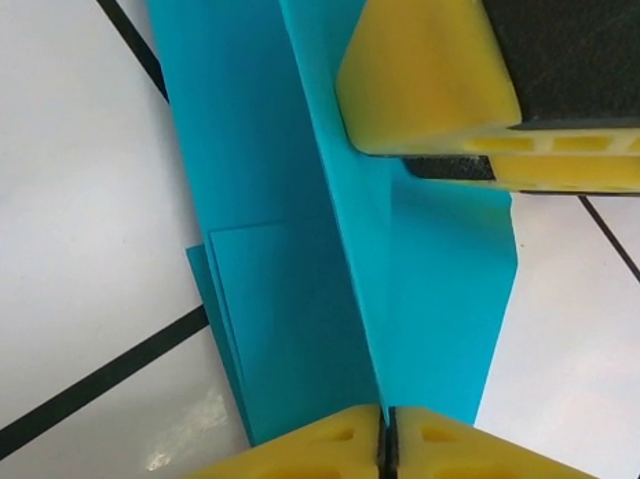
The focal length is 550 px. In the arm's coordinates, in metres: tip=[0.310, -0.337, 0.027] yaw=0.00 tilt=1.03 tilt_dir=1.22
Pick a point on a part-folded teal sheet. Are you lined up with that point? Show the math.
Part-folded teal sheet: at (321, 326)
Going straight down, the gripper lands at: (343, 441)
Error right in the picture: about -0.008 m
Error up in the picture: about 0.021 m
Picture right, in the arm's axes = (cos(yaw), sin(yaw)) = (cos(0.00), sin(0.00)) = (1.000, 0.000)
Picture up, in the arm's axes = (-sin(yaw), cos(yaw)) = (0.000, 1.000)
Move = error right * picture right + error up * picture up = -0.008 * (1.000, 0.000) + 0.021 * (0.000, 1.000) = (-0.008, 0.021) m
Goal = tip + move = (0.310, -0.337) + (-0.008, 0.021) = (0.302, -0.316) m
Length of the move = sqrt((-0.008)^2 + 0.021^2) = 0.022 m
Lined up (within 0.02 m)? 0.022 >= 0.02, so no
